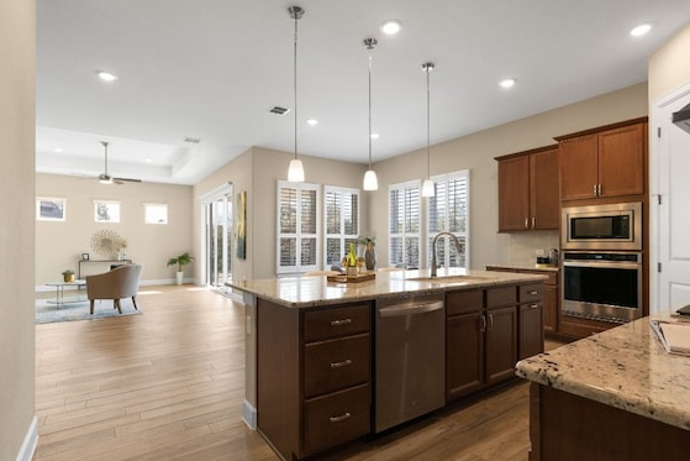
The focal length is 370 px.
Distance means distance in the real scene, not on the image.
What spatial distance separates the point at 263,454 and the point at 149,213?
33.6 ft

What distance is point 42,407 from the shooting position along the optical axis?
2.62 meters

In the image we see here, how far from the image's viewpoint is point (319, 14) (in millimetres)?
2829

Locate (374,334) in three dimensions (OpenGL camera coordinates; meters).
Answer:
(0.17, -0.59, -2.07)

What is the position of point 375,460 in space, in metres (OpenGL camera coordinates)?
(0.17, -1.24, -1.94)

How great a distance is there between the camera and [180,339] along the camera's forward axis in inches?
179

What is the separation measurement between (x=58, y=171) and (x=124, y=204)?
1.75 metres

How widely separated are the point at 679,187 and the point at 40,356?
624cm

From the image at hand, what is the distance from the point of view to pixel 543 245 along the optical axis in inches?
189

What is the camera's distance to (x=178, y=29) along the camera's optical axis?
9.96 ft

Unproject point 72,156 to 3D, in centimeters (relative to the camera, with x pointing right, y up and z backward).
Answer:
(-647, 175, -883)

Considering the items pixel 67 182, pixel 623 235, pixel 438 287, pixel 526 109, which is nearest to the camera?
pixel 438 287

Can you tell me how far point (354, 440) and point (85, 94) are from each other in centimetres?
474

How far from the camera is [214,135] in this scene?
6.04 meters

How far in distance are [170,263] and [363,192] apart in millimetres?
6316

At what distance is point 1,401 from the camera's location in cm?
152

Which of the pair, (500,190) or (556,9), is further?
(500,190)

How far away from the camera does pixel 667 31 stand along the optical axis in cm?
304

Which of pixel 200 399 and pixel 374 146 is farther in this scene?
pixel 374 146

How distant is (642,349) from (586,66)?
367 cm

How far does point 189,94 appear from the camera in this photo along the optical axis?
4366mm

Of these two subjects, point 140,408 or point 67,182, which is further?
point 67,182

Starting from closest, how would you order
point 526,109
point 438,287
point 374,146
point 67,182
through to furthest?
1. point 438,287
2. point 526,109
3. point 374,146
4. point 67,182
